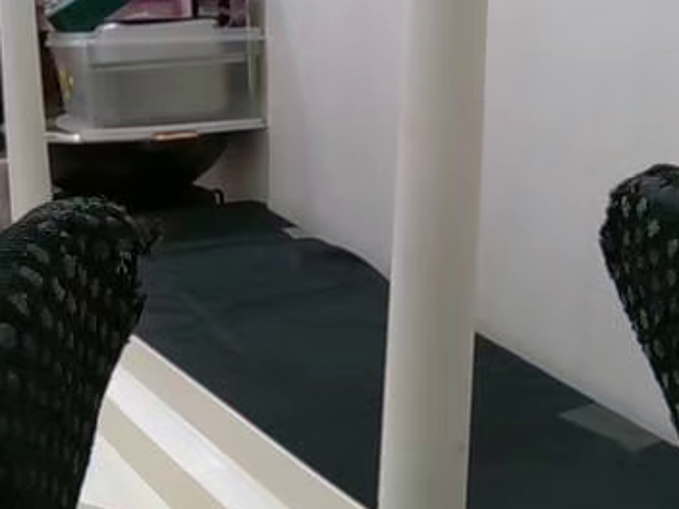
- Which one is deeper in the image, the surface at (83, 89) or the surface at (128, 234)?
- The surface at (83, 89)
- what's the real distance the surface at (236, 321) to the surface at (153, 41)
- About 49.6cm
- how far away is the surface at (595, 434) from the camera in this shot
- About 54.2cm
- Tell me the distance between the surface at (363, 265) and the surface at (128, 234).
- About 73.8cm
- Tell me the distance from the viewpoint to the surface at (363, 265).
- About 83.2cm
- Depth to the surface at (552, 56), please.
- About 59.8cm
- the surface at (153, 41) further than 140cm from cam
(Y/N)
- N
